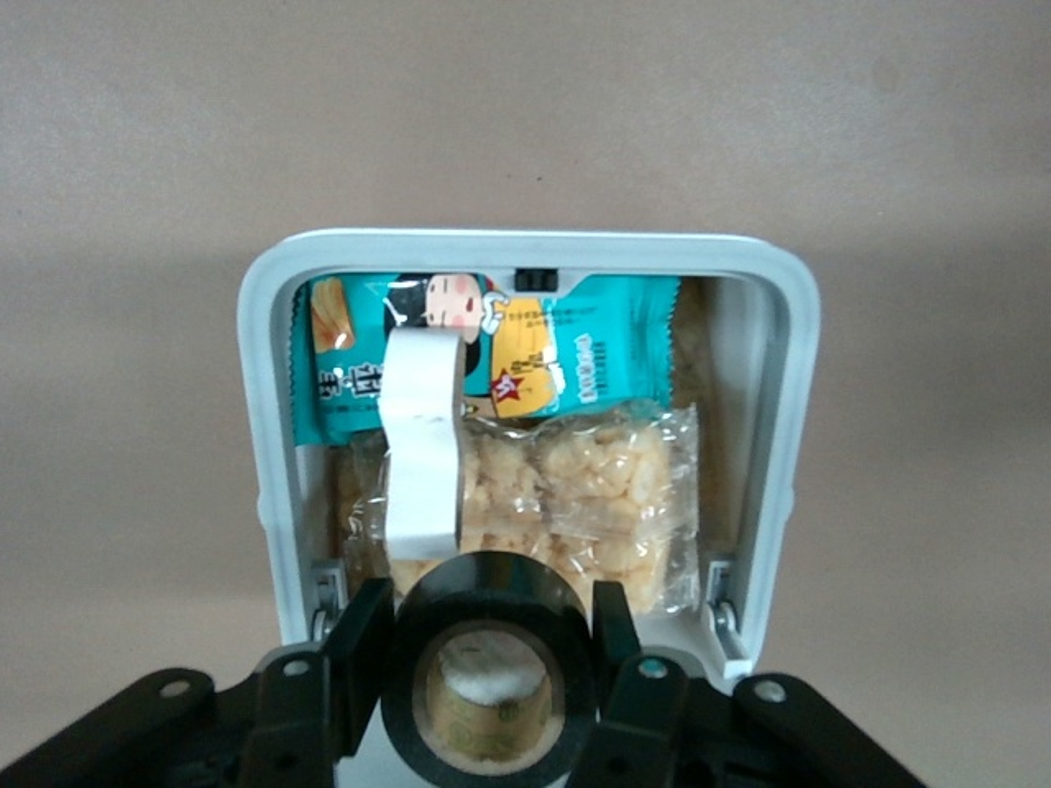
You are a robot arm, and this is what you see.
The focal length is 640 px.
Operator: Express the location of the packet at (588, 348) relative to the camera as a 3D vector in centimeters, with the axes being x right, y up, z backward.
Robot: (1.6, 1.4, -17.3)
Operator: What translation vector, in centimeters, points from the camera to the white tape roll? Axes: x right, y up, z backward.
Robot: (-2.8, 0.2, -16.2)
